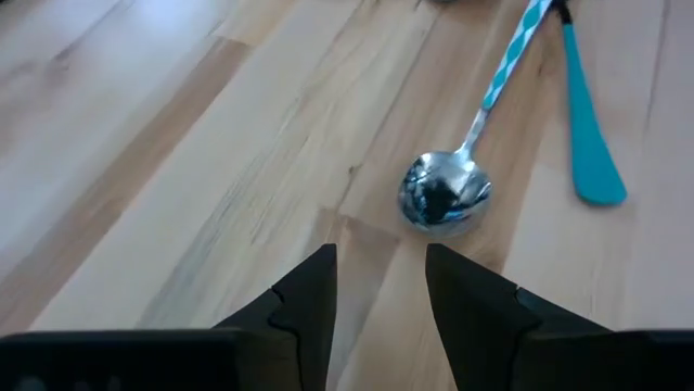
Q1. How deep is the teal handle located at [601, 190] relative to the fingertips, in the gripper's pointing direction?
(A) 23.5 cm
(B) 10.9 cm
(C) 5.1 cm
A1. C

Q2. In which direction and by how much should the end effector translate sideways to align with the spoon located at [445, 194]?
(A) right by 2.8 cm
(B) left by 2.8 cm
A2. A

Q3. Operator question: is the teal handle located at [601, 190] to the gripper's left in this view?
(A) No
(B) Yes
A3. A

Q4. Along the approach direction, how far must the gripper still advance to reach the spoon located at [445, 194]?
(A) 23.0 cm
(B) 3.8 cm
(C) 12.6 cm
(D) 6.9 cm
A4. B

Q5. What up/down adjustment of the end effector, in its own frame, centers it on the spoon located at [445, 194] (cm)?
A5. Up by 0.8 cm.

